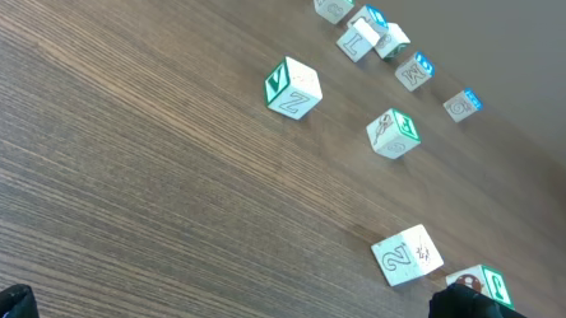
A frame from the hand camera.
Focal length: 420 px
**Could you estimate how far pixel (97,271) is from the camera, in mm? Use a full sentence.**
Pixel (97,271) has a depth from the camera of 173mm.

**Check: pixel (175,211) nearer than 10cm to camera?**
No

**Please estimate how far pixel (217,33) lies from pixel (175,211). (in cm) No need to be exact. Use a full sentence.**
Between pixel (217,33) and pixel (175,211), the distance is 17cm.

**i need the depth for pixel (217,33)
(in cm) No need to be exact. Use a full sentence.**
Pixel (217,33) has a depth from the camera of 32cm.

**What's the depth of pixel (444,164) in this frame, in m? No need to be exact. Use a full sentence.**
In camera coordinates, pixel (444,164) has a depth of 0.46m.

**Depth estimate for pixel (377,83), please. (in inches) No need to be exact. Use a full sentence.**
The estimated depth of pixel (377,83) from the camera is 19in.

